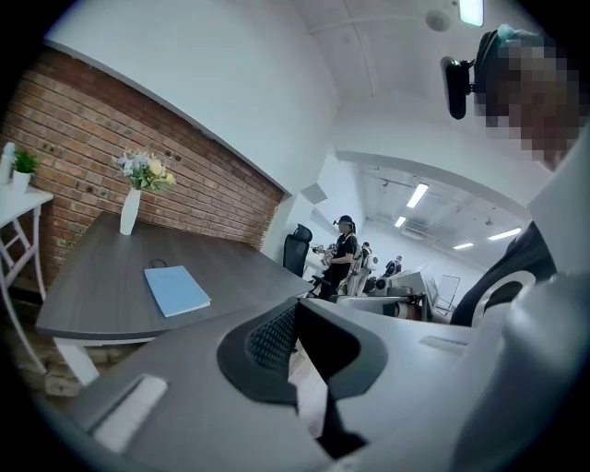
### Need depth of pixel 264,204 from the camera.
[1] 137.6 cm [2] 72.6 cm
[1] 137.6 cm

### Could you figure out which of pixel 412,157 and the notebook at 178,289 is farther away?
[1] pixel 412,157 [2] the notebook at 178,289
[1] pixel 412,157

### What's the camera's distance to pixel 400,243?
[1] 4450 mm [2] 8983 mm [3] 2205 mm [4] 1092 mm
[1] 4450 mm

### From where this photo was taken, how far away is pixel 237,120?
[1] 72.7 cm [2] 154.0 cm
[1] 72.7 cm

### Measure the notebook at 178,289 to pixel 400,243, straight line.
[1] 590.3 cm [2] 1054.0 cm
[1] 590.3 cm

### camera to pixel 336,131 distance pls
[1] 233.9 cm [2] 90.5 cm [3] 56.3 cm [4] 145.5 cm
[4] 145.5 cm

